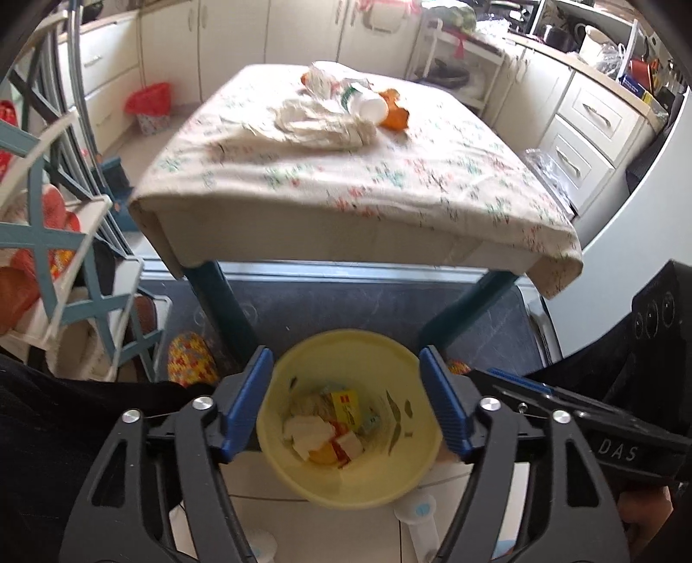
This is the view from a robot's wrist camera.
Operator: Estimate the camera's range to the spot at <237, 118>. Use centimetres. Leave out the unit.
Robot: 26
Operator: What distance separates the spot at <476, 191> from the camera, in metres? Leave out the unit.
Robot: 0.24
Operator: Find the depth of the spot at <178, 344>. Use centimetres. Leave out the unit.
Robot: 46
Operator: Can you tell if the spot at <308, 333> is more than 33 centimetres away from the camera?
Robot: yes
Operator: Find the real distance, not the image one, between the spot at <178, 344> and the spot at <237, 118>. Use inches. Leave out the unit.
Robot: 17
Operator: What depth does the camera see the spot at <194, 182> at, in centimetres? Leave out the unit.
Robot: 18
